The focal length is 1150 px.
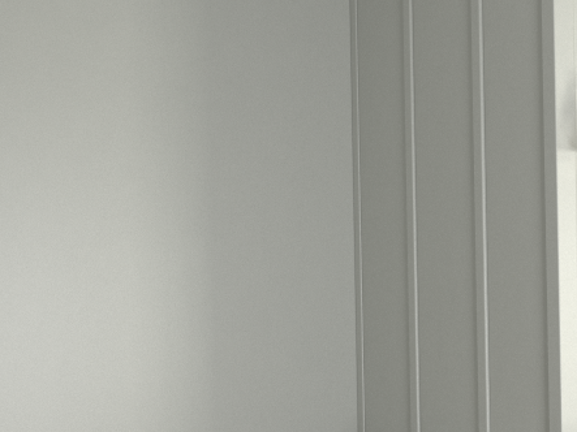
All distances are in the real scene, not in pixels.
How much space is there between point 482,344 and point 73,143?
1487mm

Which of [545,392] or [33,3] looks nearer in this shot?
[545,392]

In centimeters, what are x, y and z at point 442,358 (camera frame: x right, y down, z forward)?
(48, 45, 369)

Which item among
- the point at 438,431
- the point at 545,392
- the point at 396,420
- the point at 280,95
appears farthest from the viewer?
the point at 280,95

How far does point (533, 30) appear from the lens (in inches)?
131

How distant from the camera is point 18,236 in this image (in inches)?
149

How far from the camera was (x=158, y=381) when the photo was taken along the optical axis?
12.8 ft

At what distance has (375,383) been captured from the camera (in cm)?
409

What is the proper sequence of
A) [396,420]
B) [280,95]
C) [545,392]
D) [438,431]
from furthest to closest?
[280,95], [396,420], [438,431], [545,392]

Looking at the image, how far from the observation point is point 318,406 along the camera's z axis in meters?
4.13

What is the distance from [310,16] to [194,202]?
2.65 ft

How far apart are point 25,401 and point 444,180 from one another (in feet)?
5.00

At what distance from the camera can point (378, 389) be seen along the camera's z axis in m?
4.07

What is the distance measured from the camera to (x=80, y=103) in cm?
390

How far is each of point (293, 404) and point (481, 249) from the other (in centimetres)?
99

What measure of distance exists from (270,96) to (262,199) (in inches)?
14.4

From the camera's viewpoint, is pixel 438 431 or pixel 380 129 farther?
pixel 380 129

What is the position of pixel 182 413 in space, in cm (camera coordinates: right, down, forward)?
(-36, 68, 393)

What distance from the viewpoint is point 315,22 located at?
428 cm

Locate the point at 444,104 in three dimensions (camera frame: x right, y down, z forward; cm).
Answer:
(47, -34, 373)

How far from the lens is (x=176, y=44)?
4064 mm

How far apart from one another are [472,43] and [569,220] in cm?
68

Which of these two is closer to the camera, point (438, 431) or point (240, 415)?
point (438, 431)
